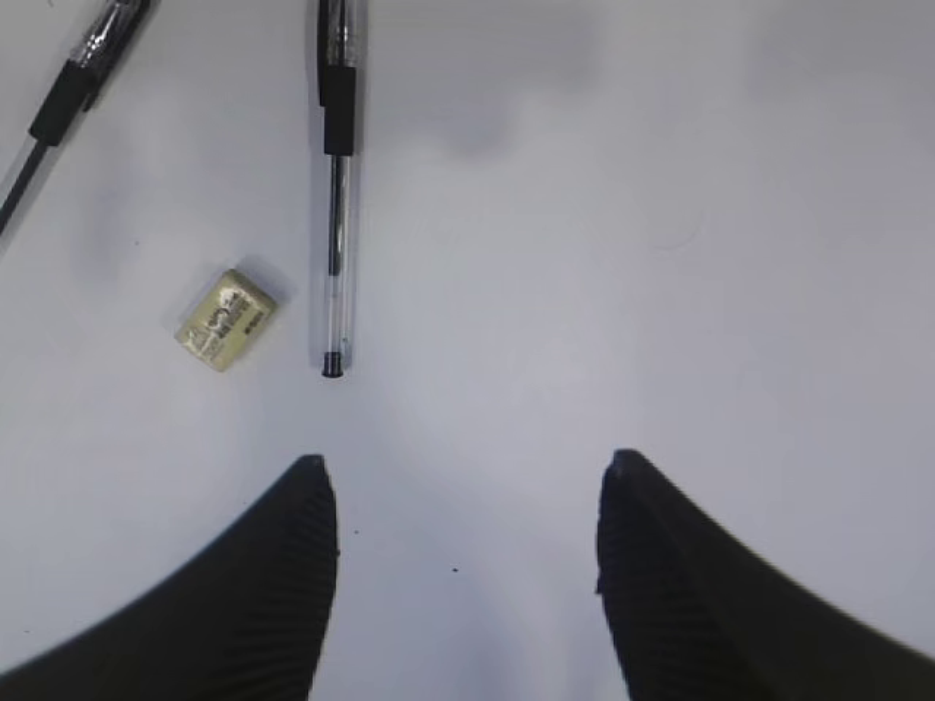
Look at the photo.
What would you say the width of the eraser is? Answer in a sentence. The eraser has a width of 24 mm.
How long is the eraser from one end to the other? Answer in a sentence. The actual length of the eraser is close to 34 mm.
